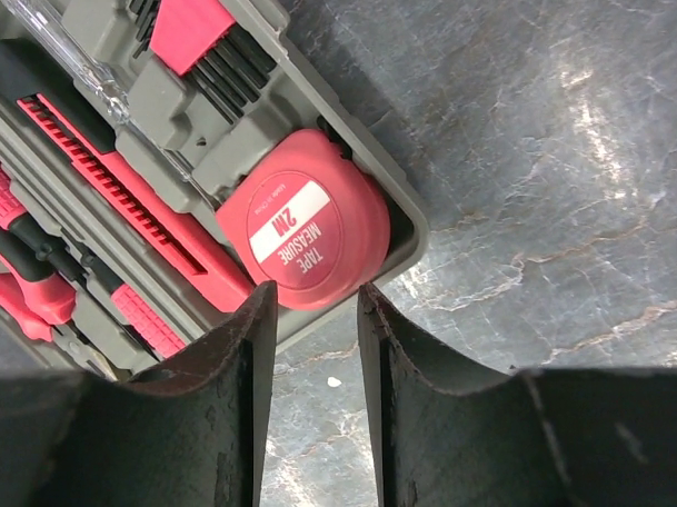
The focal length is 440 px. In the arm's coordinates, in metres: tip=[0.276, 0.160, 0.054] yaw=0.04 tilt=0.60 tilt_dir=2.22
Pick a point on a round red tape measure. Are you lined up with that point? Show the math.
Round red tape measure: at (304, 235)
Where the gripper would land if lowered straight down: (319, 288)
Error right in the picture ≈ -0.007 m
Error up in the picture ≈ 0.018 m
Picture right, in the arm's axes = (cos(yaw), sin(yaw)) = (cos(0.04), sin(0.04)) = (0.999, 0.040)
Picture up, in the arm's axes = (-sin(yaw), cos(yaw)) = (-0.040, 0.999)
Move = error right × picture right + error up × picture up = -0.007 × (0.999, 0.040) + 0.018 × (-0.040, 0.999) = (-0.008, 0.018) m
New position = tip + move = (0.276, 0.160) + (-0.008, 0.018) = (0.268, 0.178) m
Length of the move = √((-0.008)² + 0.018²) = 0.01970 m
Lined up (within 0.02 m)? 0.01970 < 0.02, so yes
